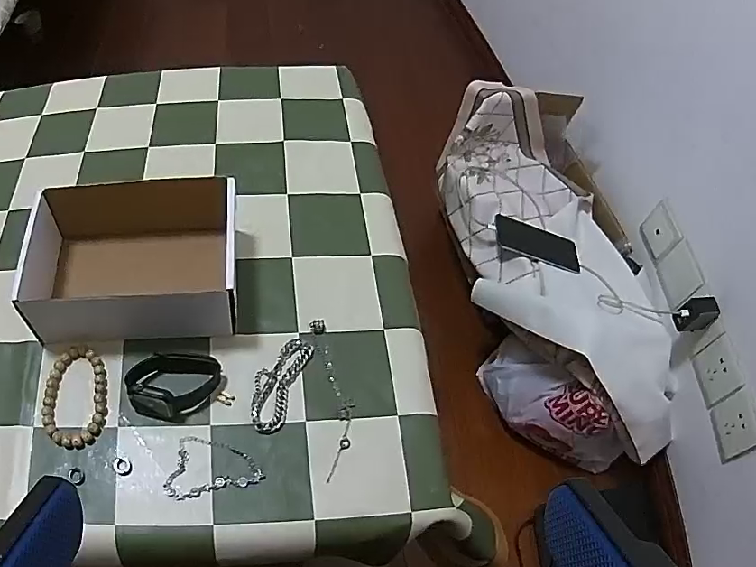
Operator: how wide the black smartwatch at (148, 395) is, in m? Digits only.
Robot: 0.076
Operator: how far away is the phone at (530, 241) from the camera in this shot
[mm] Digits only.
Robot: 874
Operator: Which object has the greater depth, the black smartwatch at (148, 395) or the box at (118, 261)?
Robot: box
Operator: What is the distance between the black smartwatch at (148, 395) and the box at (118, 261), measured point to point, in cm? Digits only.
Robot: 15.9
